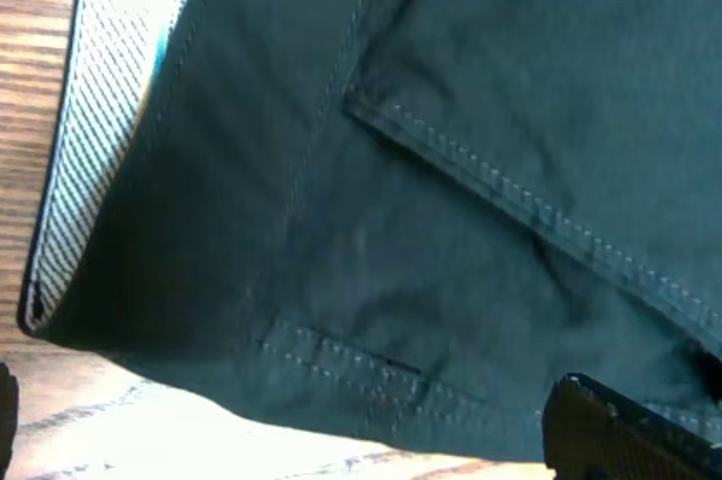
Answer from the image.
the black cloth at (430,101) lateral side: Right
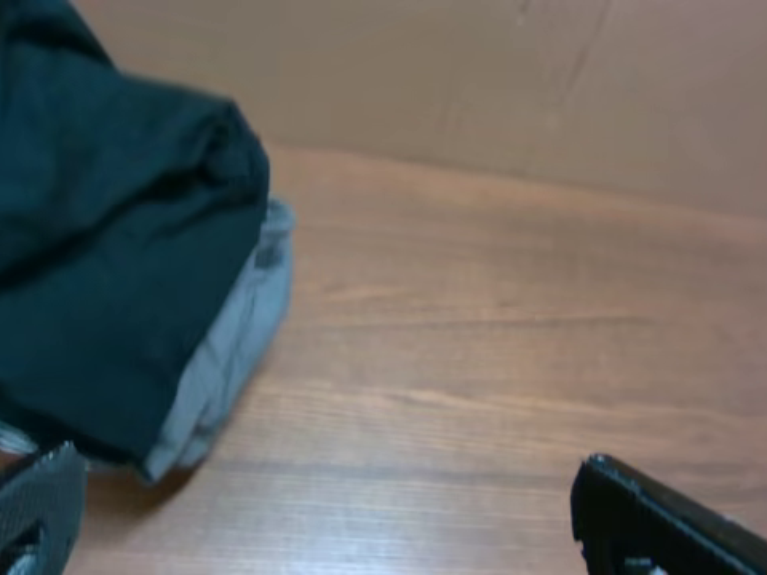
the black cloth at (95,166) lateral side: Left
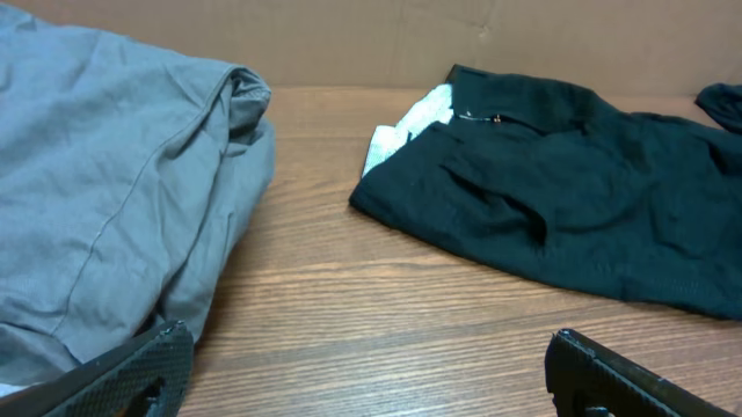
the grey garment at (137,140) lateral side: Left
